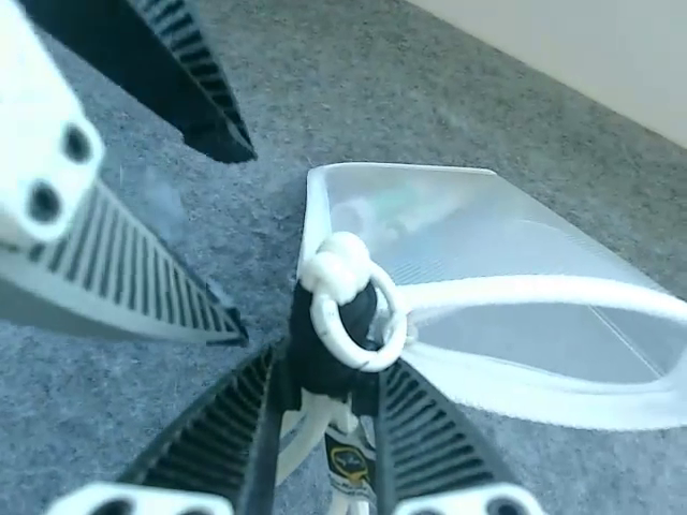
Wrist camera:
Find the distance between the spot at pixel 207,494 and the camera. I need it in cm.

about 7.7 cm

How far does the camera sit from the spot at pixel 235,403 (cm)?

about 9.8 cm

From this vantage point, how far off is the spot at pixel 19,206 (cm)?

about 7.4 cm

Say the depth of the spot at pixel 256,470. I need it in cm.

about 8.4 cm

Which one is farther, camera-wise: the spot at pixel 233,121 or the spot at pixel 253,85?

the spot at pixel 253,85

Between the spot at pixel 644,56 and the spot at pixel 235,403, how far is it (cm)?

about 44.2 cm

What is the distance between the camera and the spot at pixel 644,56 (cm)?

about 39.7 cm

